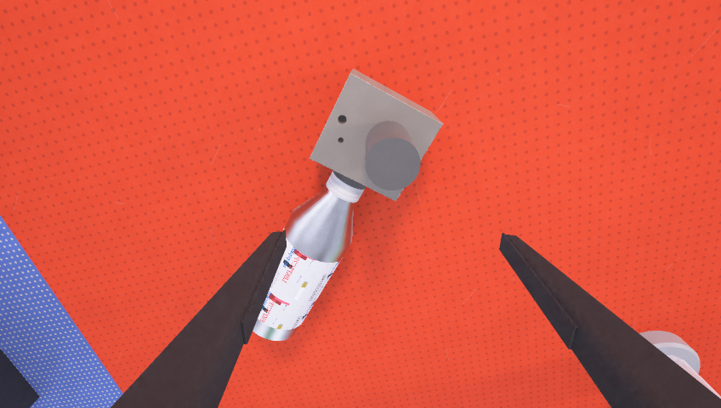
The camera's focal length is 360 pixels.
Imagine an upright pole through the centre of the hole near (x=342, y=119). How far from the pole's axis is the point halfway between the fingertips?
Around 3 centimeters
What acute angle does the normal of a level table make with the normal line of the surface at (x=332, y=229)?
Around 30 degrees
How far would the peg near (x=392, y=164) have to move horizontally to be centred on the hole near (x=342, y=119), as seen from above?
Around 4 centimeters
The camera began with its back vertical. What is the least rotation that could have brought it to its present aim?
Around 66 degrees
